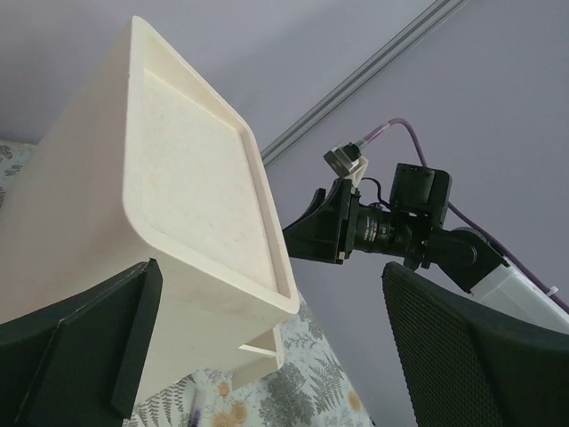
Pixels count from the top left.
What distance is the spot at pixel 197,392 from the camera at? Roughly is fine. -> About 51 cm
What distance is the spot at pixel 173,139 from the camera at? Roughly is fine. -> About 36 cm
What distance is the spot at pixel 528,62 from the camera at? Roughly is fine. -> About 71 cm
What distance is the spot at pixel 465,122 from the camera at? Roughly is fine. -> About 77 cm
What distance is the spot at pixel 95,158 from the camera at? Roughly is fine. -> About 27 cm
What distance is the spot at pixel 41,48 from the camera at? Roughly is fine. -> About 42 cm
